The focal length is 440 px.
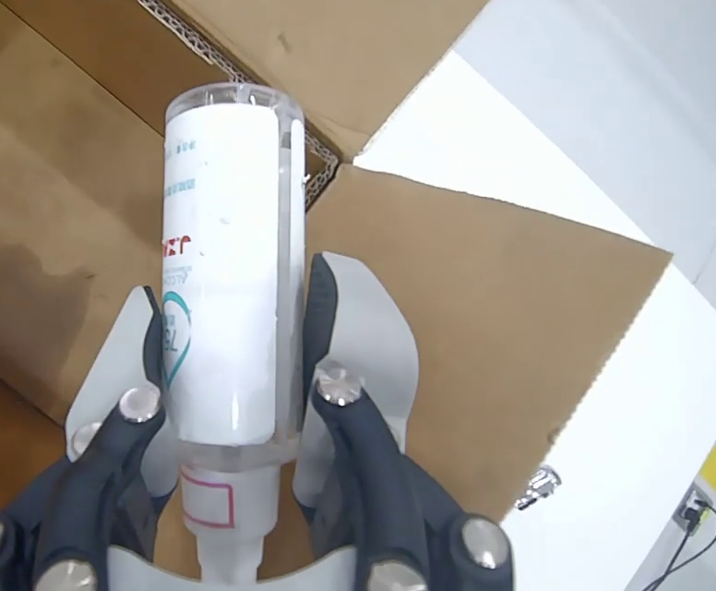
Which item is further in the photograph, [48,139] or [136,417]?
[48,139]

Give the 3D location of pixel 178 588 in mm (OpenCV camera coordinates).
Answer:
(-23, 38, 56)

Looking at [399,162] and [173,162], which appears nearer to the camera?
[173,162]

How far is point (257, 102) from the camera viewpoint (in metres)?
0.100

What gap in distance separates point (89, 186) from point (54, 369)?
137mm

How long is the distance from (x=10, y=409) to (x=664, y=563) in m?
1.587

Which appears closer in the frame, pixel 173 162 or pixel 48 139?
pixel 173 162

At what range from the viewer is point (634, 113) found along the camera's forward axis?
130.0 cm

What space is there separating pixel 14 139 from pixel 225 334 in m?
0.309

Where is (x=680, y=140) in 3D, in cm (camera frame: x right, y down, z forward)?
(87.7, -42.0, 135.8)

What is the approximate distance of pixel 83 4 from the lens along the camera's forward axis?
7.81 inches

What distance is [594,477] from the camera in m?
0.456

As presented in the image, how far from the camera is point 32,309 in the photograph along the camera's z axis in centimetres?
28.2

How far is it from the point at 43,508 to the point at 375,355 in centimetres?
6.7

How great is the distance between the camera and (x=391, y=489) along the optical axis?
0.075m

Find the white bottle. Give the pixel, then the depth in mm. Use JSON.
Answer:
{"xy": [226, 264], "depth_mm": 97}

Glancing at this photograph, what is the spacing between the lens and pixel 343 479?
81 millimetres

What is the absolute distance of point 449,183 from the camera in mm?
407
